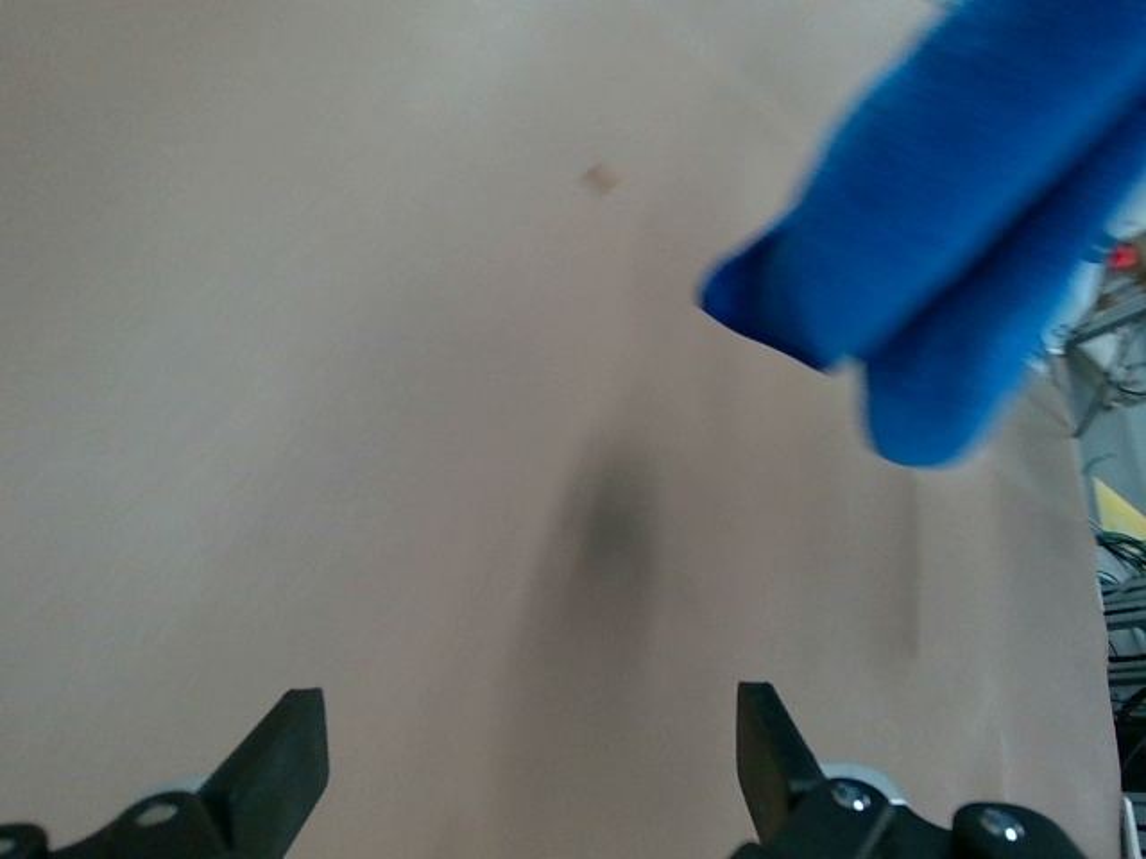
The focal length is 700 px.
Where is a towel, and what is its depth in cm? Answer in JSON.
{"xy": [949, 287], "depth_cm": 27.2}
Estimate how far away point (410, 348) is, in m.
0.421
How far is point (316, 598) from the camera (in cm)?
34.0
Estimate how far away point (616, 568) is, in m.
0.443
